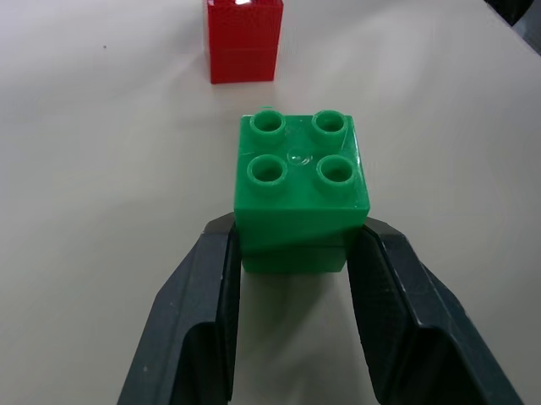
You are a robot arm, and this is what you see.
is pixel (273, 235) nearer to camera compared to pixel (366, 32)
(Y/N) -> Y
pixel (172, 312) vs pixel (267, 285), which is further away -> pixel (267, 285)
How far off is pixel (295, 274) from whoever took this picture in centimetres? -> about 10.2 cm
